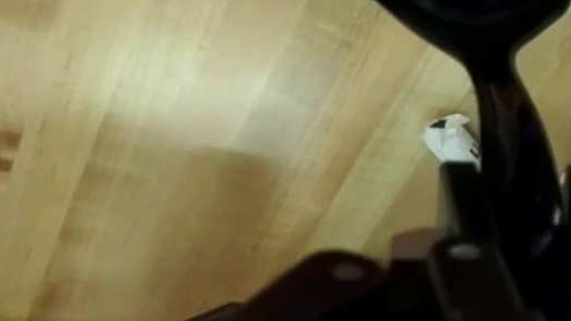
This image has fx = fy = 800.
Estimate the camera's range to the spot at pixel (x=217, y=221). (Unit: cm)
Approximately 36.7 cm.
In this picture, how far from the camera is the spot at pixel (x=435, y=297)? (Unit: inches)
The depth is 4.5 in.
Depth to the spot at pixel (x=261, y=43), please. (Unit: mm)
Estimated at 305 mm.
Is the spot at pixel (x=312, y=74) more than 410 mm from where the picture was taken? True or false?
false
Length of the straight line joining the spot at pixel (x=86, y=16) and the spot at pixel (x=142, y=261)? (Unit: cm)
Roughly 13.2 cm.
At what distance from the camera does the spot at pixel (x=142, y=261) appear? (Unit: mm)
Depth: 383 mm.
